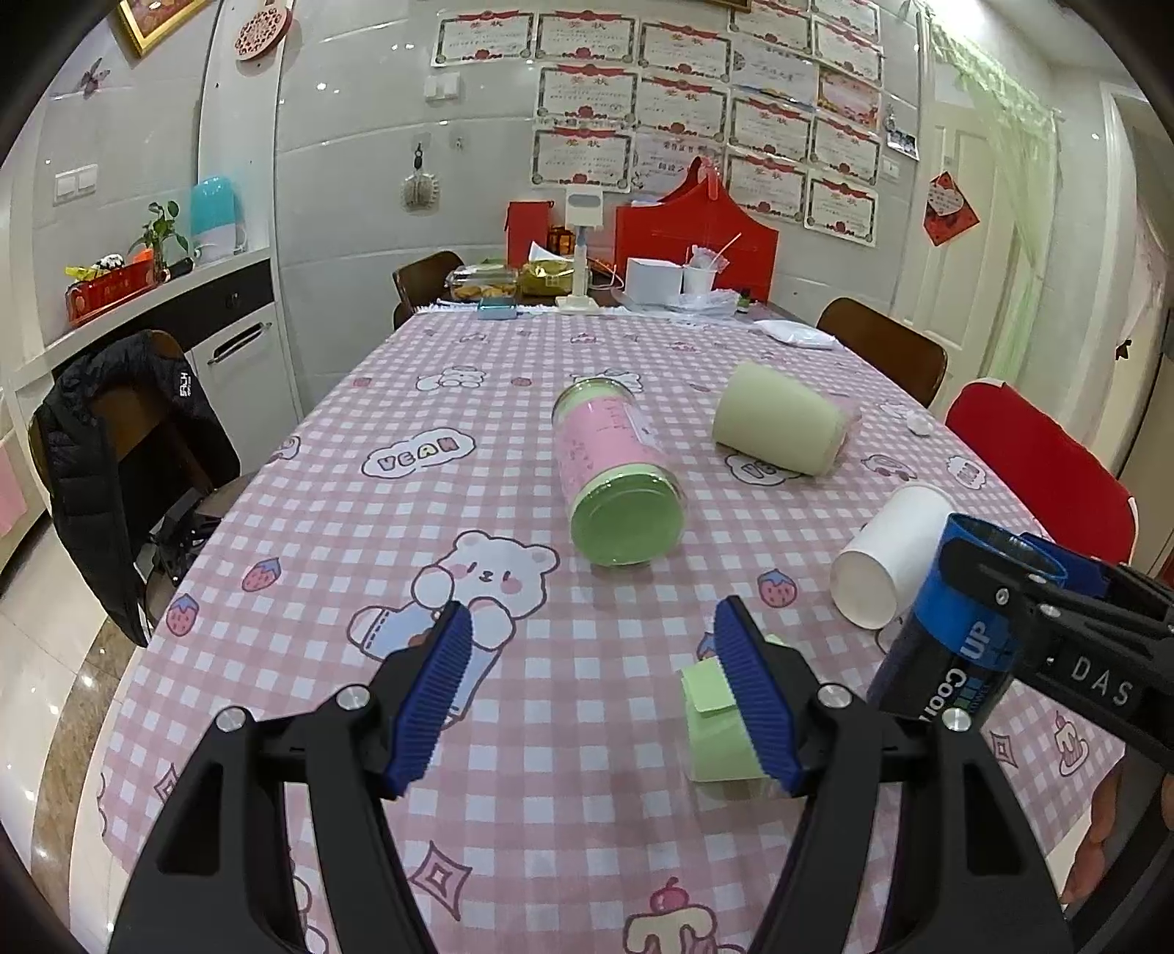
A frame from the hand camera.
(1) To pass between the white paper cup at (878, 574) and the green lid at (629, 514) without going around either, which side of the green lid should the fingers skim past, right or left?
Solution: right
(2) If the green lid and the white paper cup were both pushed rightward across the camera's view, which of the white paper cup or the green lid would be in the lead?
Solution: the white paper cup
